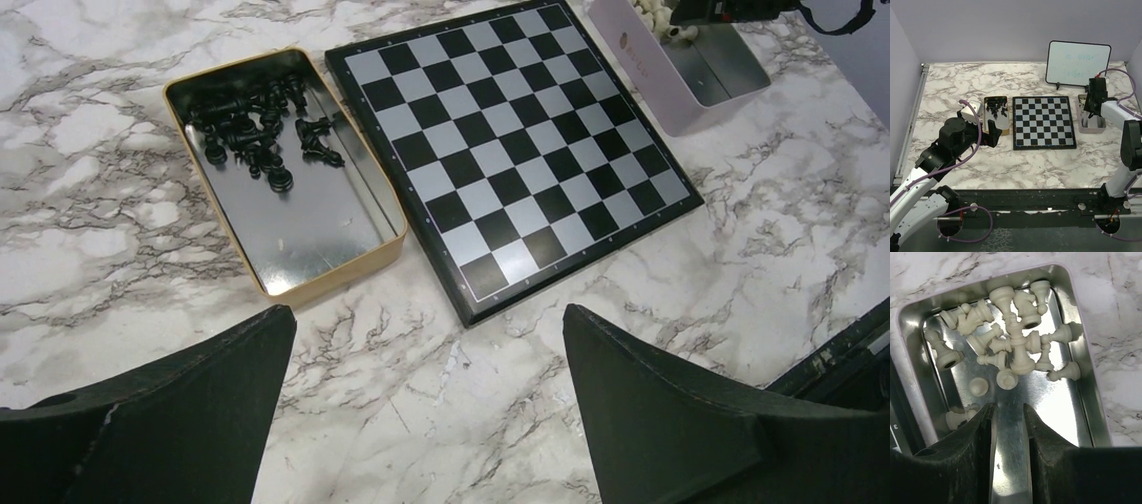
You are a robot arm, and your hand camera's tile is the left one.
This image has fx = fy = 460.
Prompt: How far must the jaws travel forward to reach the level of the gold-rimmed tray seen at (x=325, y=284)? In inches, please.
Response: 4.8 in

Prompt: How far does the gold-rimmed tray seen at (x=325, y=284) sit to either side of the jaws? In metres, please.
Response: 0.083 m to the left

